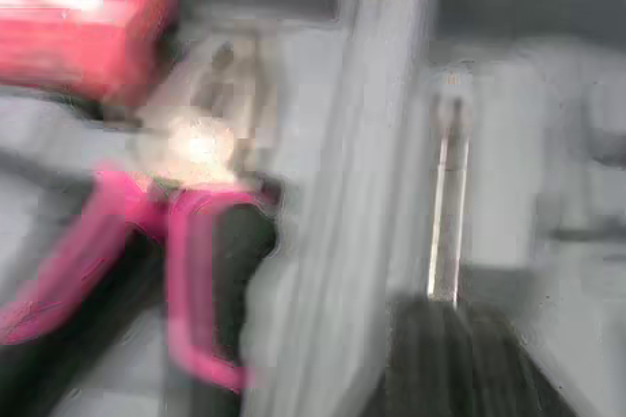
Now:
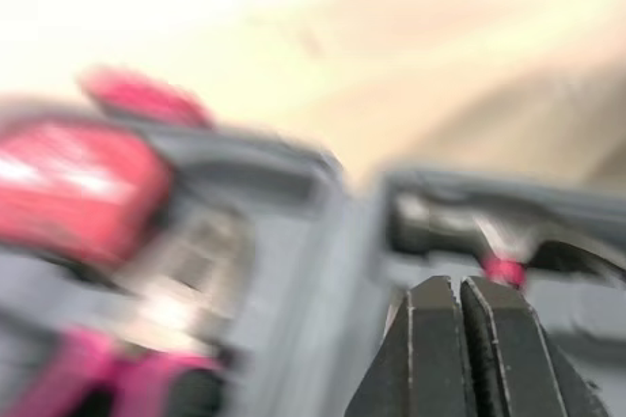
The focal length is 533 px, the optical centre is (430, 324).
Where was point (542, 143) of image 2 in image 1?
out of view
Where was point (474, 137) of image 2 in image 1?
out of view
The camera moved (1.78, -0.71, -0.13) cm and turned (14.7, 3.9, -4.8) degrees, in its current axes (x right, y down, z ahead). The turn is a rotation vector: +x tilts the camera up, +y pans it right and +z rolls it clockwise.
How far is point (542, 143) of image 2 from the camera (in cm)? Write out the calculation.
Match in image 1: out of view, so can't triangulate
Estimated depth ≈ 26.0 cm
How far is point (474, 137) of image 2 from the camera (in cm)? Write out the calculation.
Match in image 1: out of view, so can't triangulate
Estimated depth ≈ 25.9 cm
